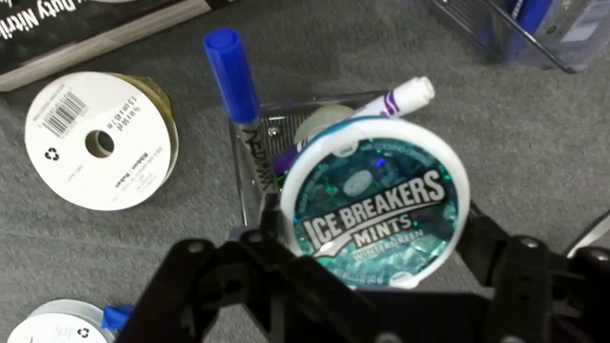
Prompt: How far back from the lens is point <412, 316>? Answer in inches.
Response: 3.4in

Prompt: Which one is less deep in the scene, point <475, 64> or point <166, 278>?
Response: point <166, 278>

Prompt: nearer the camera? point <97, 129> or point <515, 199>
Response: point <97, 129>

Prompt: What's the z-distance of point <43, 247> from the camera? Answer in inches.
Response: 11.2in

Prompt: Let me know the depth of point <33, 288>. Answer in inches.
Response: 11.5in

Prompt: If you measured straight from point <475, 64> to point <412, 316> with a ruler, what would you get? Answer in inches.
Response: 9.8in

